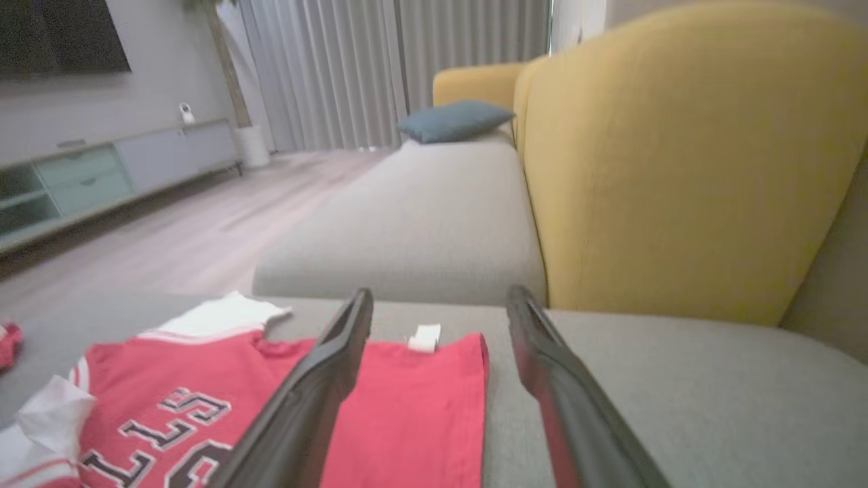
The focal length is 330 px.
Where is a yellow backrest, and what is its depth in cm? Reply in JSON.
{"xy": [694, 133], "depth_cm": 34.3}
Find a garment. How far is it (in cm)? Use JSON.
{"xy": [182, 383], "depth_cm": 30.2}
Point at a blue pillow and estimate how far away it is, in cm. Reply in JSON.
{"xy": [450, 123], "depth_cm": 152.6}
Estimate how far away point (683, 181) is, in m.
0.366
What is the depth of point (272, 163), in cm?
336.6
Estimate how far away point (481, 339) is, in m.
0.300
